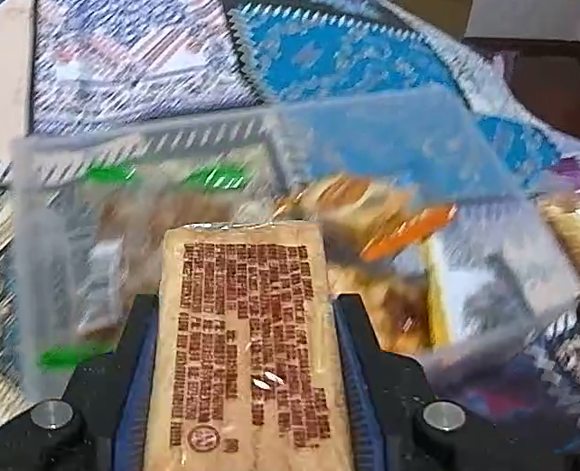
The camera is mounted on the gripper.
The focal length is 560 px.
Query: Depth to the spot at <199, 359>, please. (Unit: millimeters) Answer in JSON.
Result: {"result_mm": 103}
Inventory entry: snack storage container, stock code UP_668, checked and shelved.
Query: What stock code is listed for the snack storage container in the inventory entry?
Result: The stock code listed is UP_668.
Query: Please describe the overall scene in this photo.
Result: A gripper with dark fingers holds a flat, wrapped tan item in front of a clear plastic container. The container has compartments holding several packaged items, and it rests on a patterned fabric with blue areas. Much of the background is blurred.
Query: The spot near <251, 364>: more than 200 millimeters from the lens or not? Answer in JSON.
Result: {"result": false}
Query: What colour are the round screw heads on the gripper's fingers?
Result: Silver or grey
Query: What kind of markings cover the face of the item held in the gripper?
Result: Rows of small reddish-brown blocks
